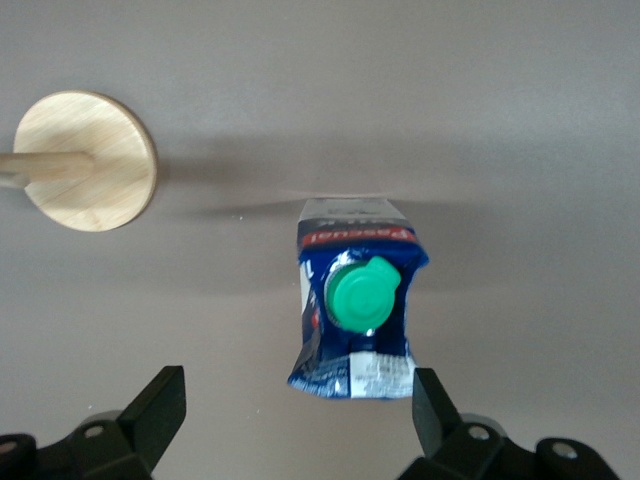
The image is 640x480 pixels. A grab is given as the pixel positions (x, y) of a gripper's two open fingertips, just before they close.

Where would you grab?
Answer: [[281, 299], [422, 304]]

